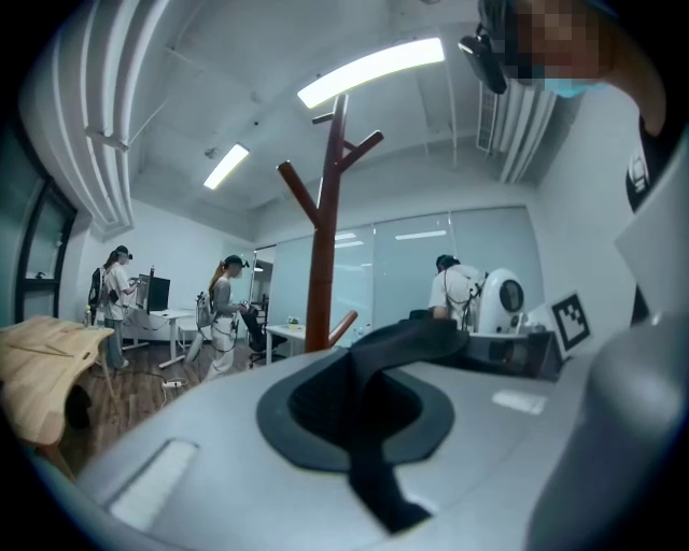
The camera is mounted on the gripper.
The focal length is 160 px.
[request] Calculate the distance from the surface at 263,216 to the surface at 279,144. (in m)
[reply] 2.47 m.
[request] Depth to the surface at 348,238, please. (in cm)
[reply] 269 cm.
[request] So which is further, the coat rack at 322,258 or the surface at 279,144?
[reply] The surface at 279,144.
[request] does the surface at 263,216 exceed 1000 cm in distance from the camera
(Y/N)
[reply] N.
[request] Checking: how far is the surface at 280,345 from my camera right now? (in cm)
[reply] 284 cm.
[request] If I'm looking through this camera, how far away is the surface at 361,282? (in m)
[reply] 2.40 m.
